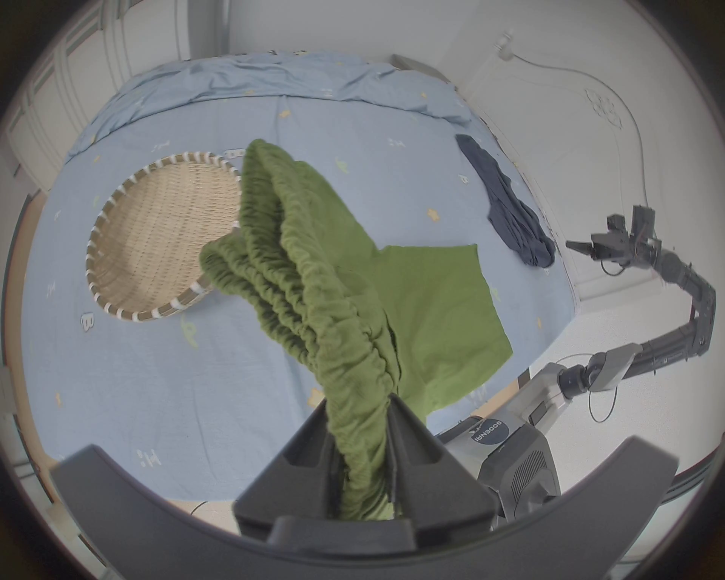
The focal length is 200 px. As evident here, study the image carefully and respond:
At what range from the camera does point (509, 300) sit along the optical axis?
42.3cm

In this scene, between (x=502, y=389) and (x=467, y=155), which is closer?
(x=502, y=389)

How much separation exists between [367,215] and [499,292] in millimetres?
361

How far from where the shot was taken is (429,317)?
326mm

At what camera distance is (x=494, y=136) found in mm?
755

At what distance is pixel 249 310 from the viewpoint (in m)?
0.255

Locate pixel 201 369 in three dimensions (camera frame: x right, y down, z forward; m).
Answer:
(-0.224, 0.111, 0.213)

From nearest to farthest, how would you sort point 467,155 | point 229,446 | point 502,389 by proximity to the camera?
point 229,446 → point 502,389 → point 467,155

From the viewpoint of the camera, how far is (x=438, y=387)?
285 millimetres

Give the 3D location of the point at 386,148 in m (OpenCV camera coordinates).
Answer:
(0.063, -0.363, 0.433)

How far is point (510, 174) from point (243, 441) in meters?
1.180

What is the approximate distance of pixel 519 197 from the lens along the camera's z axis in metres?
0.613

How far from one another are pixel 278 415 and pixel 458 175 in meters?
0.712

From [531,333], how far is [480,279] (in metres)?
0.250

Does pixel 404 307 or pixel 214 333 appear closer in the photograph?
pixel 214 333

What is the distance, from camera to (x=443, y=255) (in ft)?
1.215

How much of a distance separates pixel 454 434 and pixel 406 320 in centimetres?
27.7

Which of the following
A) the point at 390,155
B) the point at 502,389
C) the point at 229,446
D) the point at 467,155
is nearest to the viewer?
the point at 229,446

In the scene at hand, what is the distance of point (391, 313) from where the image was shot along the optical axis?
0.304m

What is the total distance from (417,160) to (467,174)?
0.641ft

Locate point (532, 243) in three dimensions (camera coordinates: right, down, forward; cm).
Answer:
(52.5, -14.3, 47.6)

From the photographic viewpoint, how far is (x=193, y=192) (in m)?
0.256
